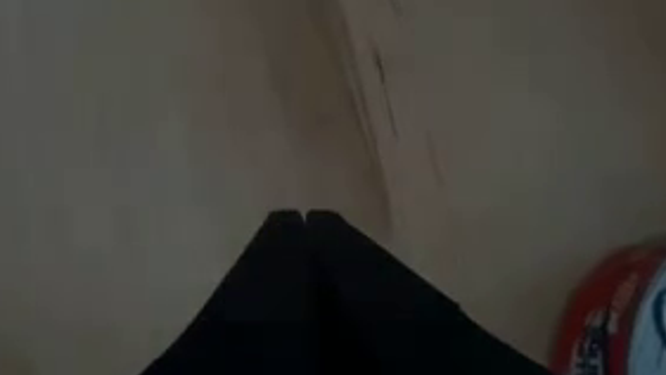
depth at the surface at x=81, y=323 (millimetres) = 177
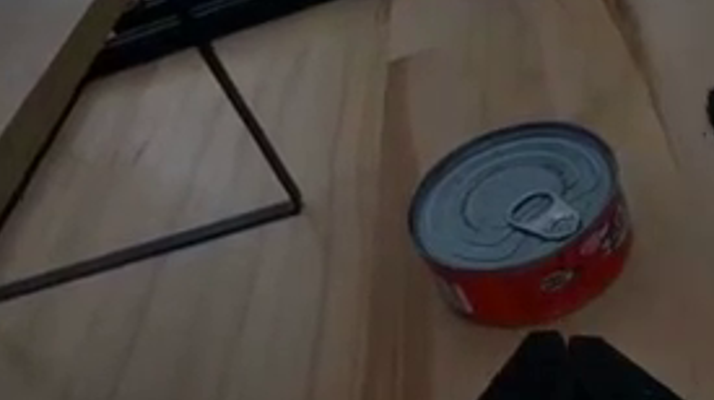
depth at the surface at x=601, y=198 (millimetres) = 305
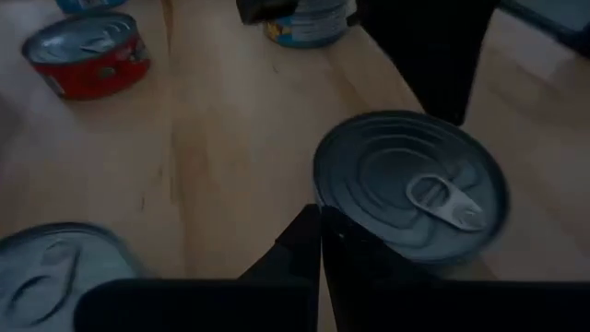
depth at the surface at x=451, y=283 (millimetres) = 35
